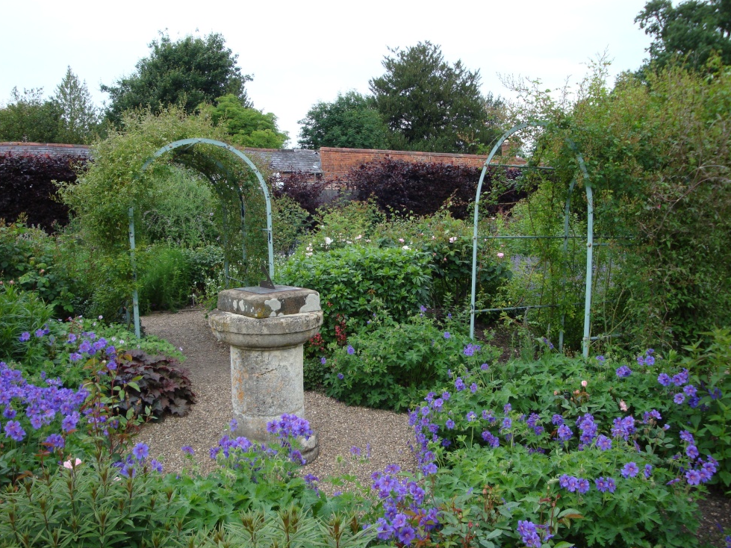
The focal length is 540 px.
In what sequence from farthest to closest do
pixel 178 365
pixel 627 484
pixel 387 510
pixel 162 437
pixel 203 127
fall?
pixel 203 127, pixel 178 365, pixel 162 437, pixel 627 484, pixel 387 510

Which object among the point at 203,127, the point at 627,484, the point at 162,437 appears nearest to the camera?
the point at 627,484

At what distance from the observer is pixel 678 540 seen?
2188 millimetres

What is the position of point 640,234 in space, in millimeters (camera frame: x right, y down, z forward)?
(2106, -307, 4144)

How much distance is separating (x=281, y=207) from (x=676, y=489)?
711cm

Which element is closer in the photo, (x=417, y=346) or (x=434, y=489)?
(x=434, y=489)

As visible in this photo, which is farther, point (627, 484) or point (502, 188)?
point (502, 188)

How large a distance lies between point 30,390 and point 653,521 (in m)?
2.75

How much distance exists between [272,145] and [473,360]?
1873 cm

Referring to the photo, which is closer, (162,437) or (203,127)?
(162,437)

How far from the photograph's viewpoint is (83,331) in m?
4.56

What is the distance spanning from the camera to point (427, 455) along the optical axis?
9.06 ft

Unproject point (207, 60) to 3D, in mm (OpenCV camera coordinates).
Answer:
(-7136, -9658, 24414)

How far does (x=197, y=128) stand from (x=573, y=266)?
13.7ft

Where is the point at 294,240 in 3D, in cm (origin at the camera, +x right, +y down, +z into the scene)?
(-121, -57, 921)

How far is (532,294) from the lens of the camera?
5.46 meters

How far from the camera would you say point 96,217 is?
5.33 metres

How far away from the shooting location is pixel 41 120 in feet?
89.2

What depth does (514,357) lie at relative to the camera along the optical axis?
5092mm

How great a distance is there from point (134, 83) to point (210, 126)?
2041 centimetres

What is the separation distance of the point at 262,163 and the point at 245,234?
2.92 feet

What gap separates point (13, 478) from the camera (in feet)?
7.23

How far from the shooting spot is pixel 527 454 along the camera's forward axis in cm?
270
